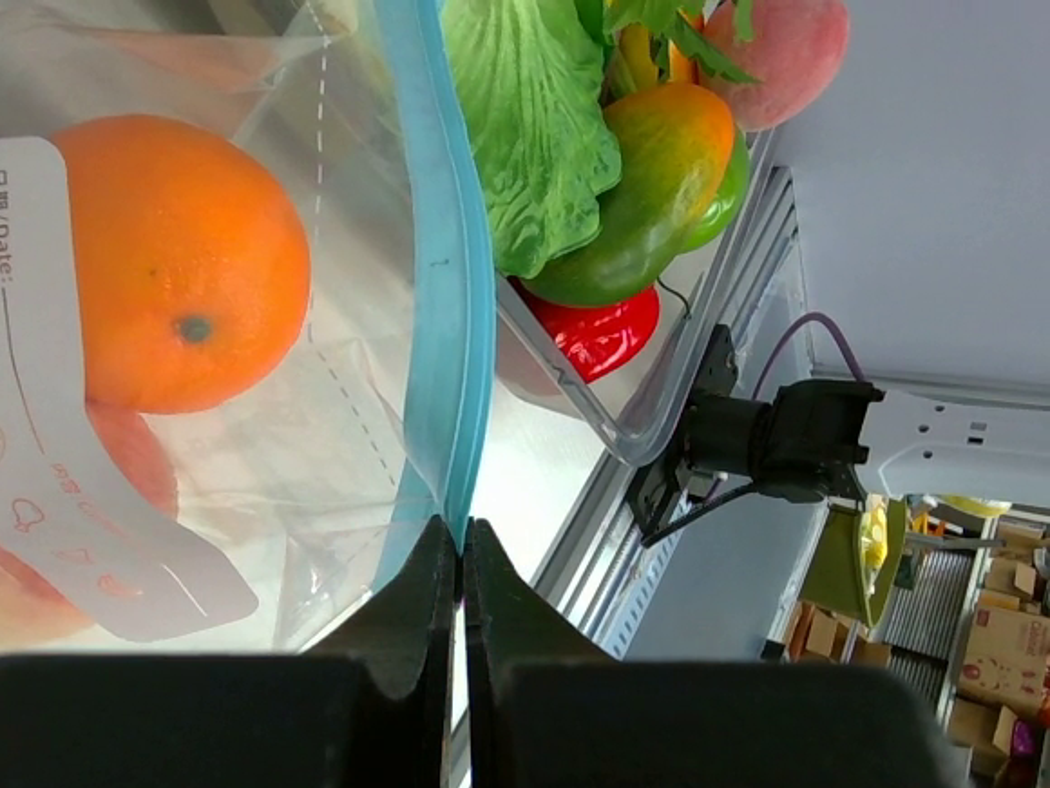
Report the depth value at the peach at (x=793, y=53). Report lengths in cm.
37.2
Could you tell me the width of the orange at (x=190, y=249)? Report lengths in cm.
6.0
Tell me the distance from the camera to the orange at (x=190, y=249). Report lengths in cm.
17.3
